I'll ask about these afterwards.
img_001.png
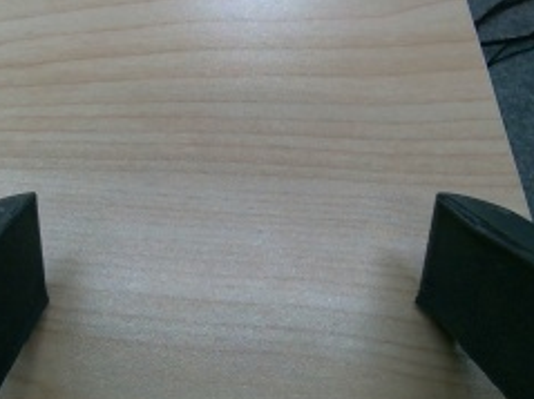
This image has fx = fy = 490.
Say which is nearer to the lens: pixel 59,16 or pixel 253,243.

pixel 253,243

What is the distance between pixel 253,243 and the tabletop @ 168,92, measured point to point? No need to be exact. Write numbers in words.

five centimetres

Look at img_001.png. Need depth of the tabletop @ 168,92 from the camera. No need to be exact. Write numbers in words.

twelve centimetres

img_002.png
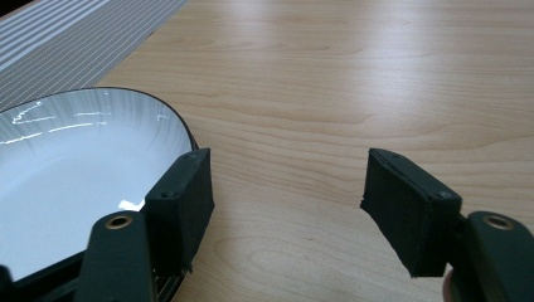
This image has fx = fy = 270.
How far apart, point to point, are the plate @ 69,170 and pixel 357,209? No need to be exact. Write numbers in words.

nineteen centimetres

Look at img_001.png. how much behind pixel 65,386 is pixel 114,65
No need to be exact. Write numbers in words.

four centimetres

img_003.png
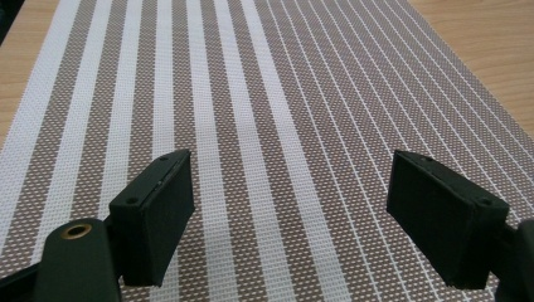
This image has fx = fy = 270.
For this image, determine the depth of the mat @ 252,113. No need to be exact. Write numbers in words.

sixteen centimetres

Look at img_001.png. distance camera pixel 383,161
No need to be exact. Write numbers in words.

twelve centimetres

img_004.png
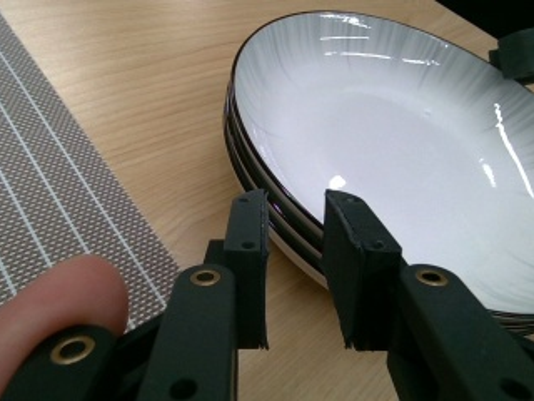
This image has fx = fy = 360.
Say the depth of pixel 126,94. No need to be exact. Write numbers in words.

nineteen centimetres

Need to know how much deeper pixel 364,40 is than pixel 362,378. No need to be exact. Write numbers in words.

eight centimetres

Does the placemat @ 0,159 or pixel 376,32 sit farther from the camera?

pixel 376,32

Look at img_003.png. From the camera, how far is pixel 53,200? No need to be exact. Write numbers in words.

twelve centimetres

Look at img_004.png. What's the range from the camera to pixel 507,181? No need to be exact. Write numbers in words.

nineteen centimetres

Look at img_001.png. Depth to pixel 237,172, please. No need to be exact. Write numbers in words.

twelve centimetres

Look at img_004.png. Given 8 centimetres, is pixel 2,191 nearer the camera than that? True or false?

false

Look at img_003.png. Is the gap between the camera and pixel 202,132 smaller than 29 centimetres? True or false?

true

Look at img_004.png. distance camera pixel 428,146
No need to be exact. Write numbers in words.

twenty centimetres

